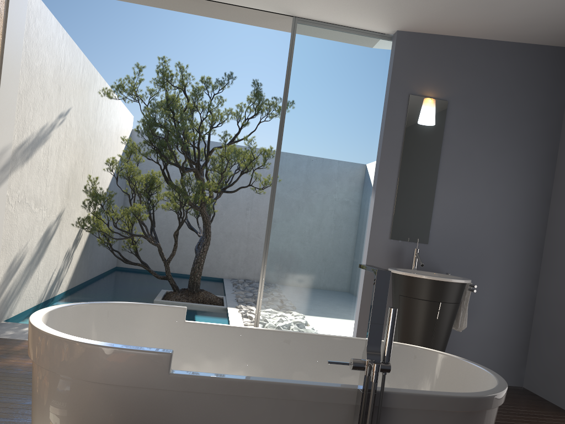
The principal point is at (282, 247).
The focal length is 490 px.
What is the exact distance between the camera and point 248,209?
10.1 meters

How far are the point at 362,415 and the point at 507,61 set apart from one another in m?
3.86

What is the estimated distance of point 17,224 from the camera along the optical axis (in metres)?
4.61

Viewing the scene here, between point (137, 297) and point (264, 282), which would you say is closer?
point (264, 282)

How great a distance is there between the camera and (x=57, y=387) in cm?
175

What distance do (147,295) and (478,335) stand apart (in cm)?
470

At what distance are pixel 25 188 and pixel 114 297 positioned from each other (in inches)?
93.3

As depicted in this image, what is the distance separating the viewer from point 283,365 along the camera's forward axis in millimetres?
2620

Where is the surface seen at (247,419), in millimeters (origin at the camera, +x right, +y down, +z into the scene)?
(-127, 626, 1771)

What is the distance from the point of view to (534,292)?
4525mm

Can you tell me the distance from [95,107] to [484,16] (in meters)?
5.13

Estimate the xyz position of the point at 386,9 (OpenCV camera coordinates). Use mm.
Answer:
(819, -1871, 3843)

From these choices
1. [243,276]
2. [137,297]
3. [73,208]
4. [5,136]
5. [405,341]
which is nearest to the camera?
[405,341]

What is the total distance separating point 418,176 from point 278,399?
3036 mm

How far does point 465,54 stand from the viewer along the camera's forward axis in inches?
169

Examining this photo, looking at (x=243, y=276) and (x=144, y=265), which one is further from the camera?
(x=243, y=276)

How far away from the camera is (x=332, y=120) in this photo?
14.1 feet

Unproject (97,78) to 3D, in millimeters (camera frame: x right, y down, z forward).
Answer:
(-2553, -2340, 6749)

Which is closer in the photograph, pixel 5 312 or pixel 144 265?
pixel 5 312

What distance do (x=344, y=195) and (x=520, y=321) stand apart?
6.64 ft

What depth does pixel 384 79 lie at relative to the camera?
434 centimetres

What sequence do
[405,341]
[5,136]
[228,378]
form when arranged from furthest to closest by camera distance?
[5,136] > [405,341] > [228,378]

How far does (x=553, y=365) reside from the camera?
13.8 ft
